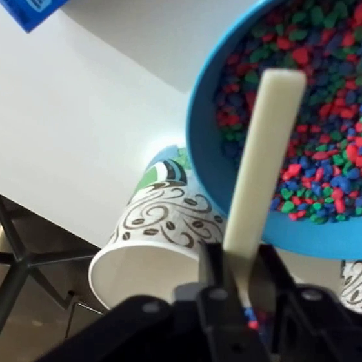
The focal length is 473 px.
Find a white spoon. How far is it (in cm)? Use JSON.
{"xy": [265, 167], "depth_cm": 13.8}
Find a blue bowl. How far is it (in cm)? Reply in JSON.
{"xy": [351, 240], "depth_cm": 29.7}
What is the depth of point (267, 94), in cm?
12.6
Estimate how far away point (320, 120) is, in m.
0.278
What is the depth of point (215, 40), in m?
0.280
